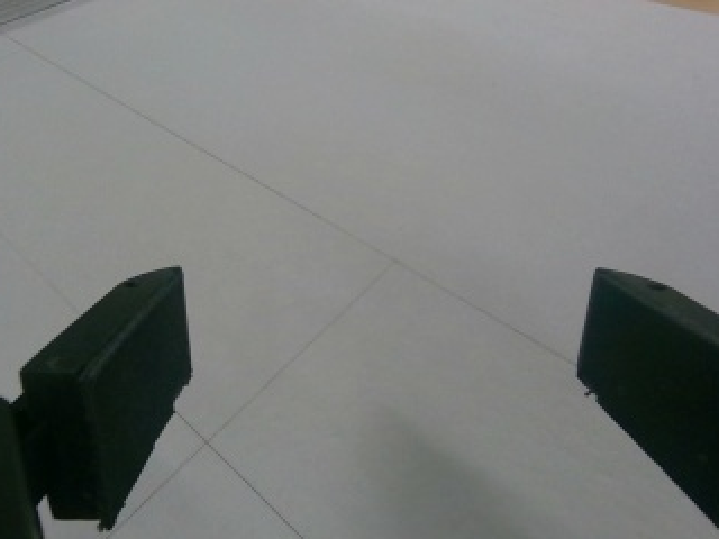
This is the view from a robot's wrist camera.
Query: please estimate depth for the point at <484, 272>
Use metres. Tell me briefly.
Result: About 0.186 m from the camera.
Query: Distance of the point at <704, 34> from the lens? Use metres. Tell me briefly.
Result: 0.308 m, roughly.
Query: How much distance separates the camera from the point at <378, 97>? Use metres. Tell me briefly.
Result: Maybe 0.268 m.
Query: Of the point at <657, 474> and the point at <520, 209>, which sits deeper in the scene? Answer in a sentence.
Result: The point at <520, 209> sits farther back.
